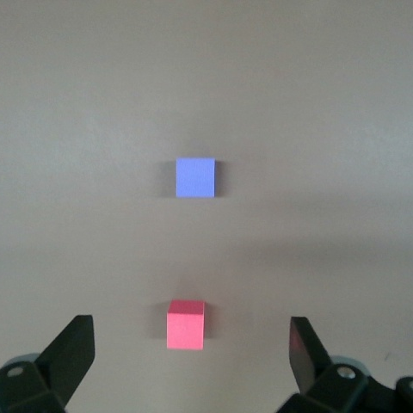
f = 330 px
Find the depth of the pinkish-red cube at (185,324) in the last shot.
approximately 22.0 inches
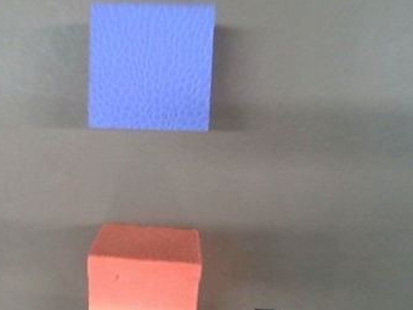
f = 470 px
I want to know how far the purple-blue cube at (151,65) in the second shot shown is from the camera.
approximately 9.1 inches
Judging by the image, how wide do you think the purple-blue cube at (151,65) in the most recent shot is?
approximately 2.4 inches
